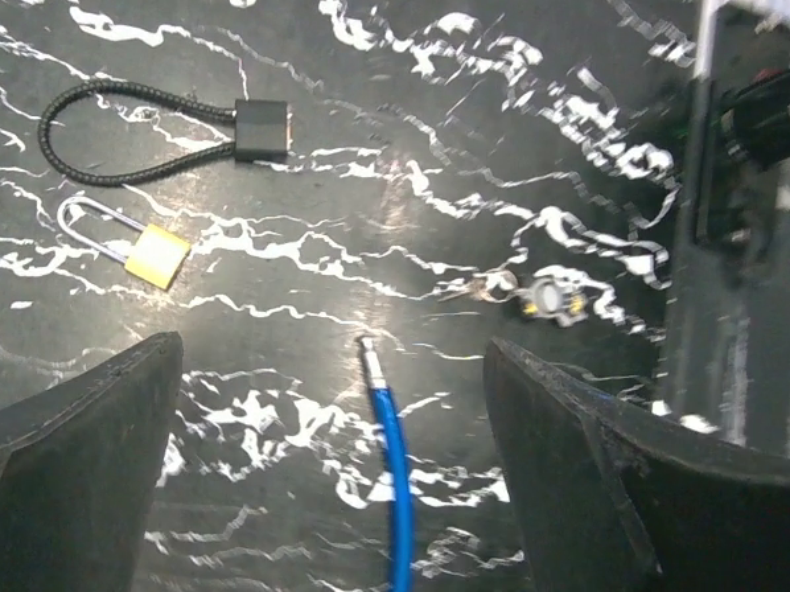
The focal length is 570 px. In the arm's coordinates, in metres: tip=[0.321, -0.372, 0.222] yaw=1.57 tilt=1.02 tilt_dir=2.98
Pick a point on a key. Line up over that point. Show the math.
Key: pixel (547, 300)
Going straight down, the gripper lands at: (251, 348)
Gap right in the image ≈ 0.184 m
Gap up in the image ≈ 0.031 m
Image right, in the arm's axes = (cos(yaw), sin(yaw)) = (cos(1.57), sin(1.57)) = (0.001, 1.000)
Image up, in the arm's axes = (-sin(yaw), cos(yaw)) = (-1.000, 0.001)
Move = gap right · image right + gap up · image up = 0.184 · (0.001, 1.000) + 0.031 · (-1.000, 0.001) = (-0.031, 0.184) m
Goal = tip + move = (0.321, -0.372) + (-0.031, 0.184) = (0.290, -0.188) m
Length of the move = √((-0.031)² + 0.184²) = 0.187 m
Lined up before moving (within 0.02 m)? 0.187 ≥ 0.02, so no
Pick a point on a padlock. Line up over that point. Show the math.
Padlock: pixel (155, 257)
Going straight down, the gripper lands at: (251, 348)
Gap right in the image ≈ -0.056 m
Gap up in the image ≈ 0.050 m
Image right, in the arm's axes = (cos(yaw), sin(yaw)) = (cos(1.57), sin(1.57)) = (0.001, 1.000)
Image up, in the arm's axes = (-sin(yaw), cos(yaw)) = (-1.000, 0.001)
Move = gap right · image right + gap up · image up = -0.056 · (0.001, 1.000) + 0.050 · (-1.000, 0.001) = (-0.050, -0.056) m
Goal = tip + move = (0.321, -0.372) + (-0.050, -0.056) = (0.271, -0.428) m
Length of the move = √((-0.050)² + (-0.056)²) = 0.075 m
Lined up before moving (within 0.02 m)? 0.075 ≥ 0.02, so no
